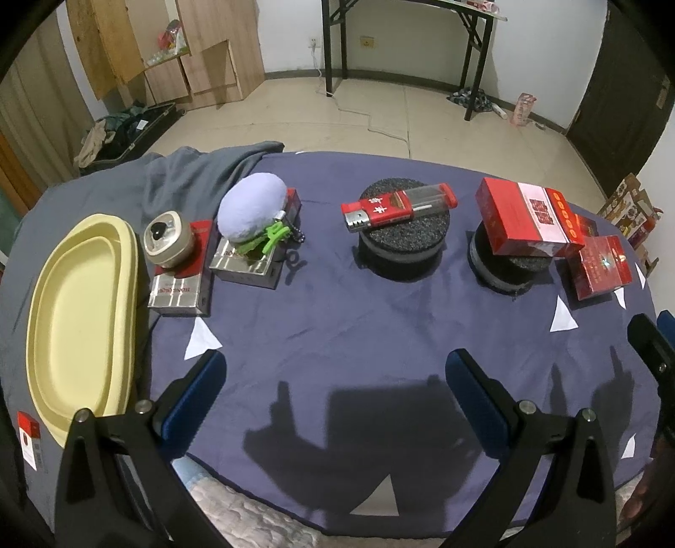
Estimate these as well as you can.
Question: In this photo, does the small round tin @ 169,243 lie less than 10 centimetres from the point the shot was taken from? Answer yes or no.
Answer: no

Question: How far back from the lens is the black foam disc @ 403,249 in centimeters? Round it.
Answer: As far as I can tell, the black foam disc @ 403,249 is 16 centimetres from the camera.

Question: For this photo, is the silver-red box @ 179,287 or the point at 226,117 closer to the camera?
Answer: Comparing the silver-red box @ 179,287 and the point at 226,117, the smaller distance from the camera belongs to the silver-red box @ 179,287.

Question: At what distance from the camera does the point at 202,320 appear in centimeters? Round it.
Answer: In camera coordinates, the point at 202,320 has a depth of 20 centimetres.

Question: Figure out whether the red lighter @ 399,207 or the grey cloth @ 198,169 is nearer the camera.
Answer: Comparing the grey cloth @ 198,169 and the red lighter @ 399,207, the smaller distance from the camera belongs to the red lighter.

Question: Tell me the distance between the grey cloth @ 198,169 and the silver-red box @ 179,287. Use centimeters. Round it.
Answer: The vector from the grey cloth @ 198,169 to the silver-red box @ 179,287 has a length of 16 centimetres.

